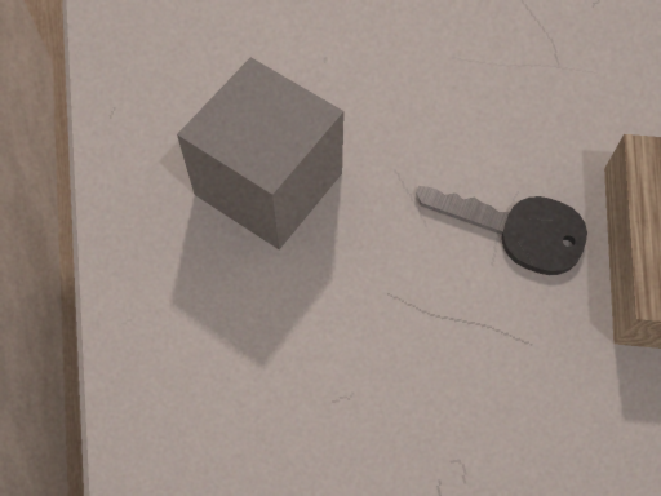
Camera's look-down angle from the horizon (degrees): 64
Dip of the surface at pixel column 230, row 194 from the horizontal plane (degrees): 90
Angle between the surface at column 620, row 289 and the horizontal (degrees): 90
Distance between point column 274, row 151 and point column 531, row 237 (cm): 9
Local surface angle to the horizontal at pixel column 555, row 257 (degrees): 0
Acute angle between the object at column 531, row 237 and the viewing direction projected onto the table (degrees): 68
